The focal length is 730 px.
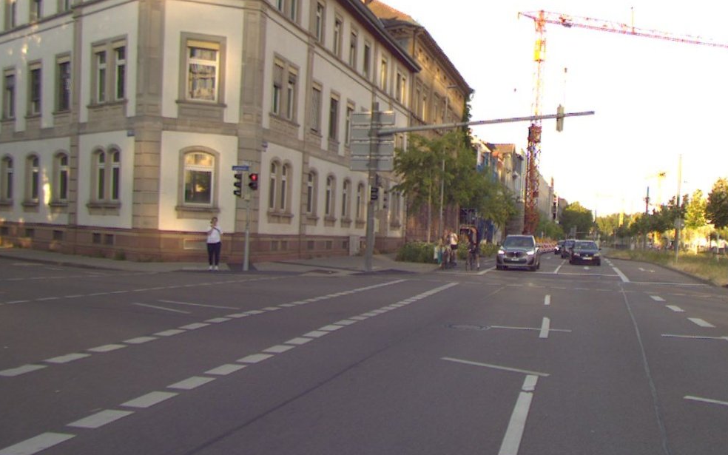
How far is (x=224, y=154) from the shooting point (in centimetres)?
2685

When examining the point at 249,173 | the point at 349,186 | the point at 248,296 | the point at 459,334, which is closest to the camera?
the point at 459,334

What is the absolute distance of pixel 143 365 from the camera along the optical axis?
789 cm

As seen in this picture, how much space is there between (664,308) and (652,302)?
1564 millimetres

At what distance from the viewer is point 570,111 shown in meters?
24.6

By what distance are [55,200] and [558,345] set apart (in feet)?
87.4

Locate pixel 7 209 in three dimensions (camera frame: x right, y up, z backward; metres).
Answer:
(-15.83, 0.73, -34.07)

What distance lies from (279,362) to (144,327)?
121 inches

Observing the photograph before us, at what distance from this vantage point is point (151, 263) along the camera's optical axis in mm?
25560

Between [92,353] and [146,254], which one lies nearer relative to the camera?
[92,353]

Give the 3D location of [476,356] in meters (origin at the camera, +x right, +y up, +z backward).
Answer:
(1.34, -1.49, -8.63)

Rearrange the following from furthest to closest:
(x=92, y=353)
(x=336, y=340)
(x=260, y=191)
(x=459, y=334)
(x=260, y=191) → (x=459, y=334) → (x=336, y=340) → (x=92, y=353)

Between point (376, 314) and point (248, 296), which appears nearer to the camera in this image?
point (376, 314)

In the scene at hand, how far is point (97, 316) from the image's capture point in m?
11.3

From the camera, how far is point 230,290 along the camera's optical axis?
55.1 feet

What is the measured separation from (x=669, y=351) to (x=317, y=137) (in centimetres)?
2547

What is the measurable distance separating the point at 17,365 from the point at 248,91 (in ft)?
66.2

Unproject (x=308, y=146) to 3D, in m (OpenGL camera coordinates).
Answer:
(-2.32, 3.32, -31.84)

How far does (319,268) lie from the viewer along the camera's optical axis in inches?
1043

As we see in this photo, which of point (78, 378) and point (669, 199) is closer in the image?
point (78, 378)

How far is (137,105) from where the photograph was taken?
26441mm

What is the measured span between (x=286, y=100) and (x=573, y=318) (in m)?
19.7

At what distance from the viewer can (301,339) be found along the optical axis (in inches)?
382
